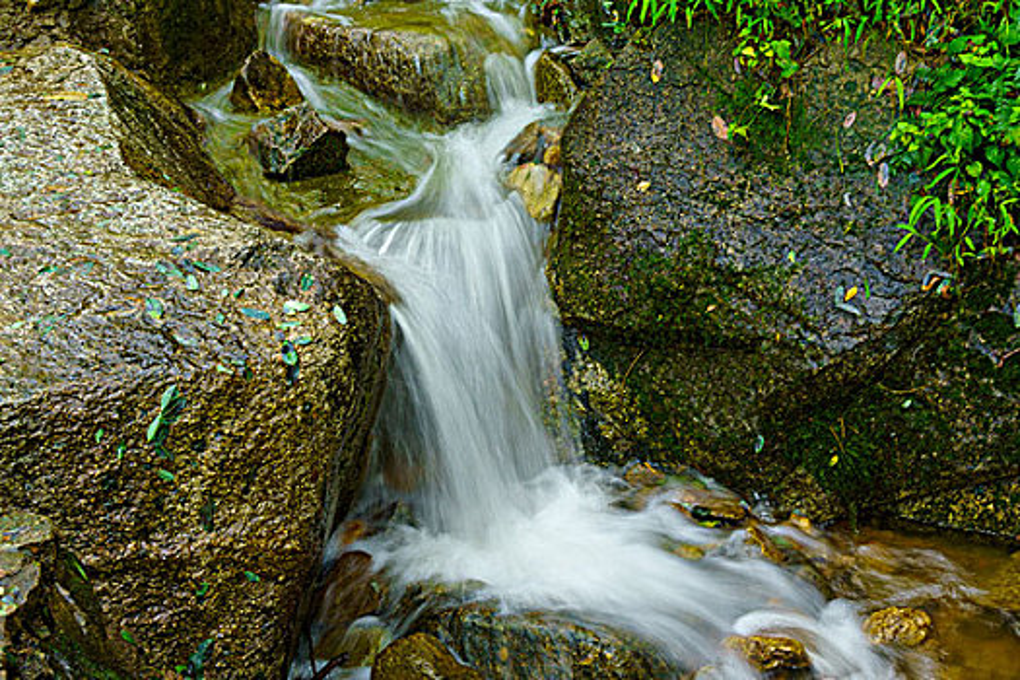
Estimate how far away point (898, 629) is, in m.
3.188
